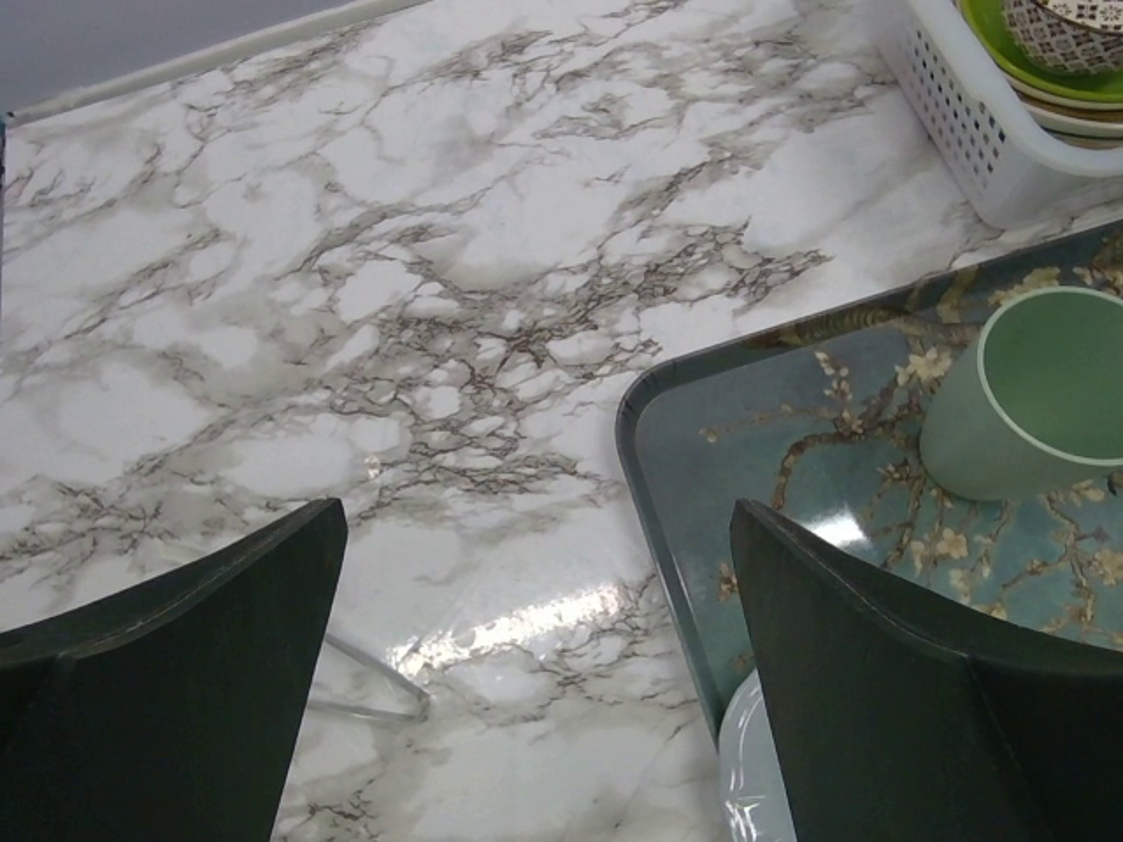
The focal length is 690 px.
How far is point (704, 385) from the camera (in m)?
0.401
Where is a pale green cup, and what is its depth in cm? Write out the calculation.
Position in the image: (1023, 386)
Edge pixels: (1021, 297), (1021, 497)
Apparent size = 497 − 297 = 200 px
Actual size ≈ 9.2 cm
Distance = focal length × actual size / apparent size = 690 × 9.2 / 200 = 31.7 cm
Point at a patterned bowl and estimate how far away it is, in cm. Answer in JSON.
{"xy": [1071, 35], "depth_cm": 32.8}
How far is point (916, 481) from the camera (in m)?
0.367
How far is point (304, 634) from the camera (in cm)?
12.9
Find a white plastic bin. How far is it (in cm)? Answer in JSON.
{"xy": [1020, 174], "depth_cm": 35.5}
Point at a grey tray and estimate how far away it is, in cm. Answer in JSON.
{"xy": [797, 416], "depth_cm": 38.8}
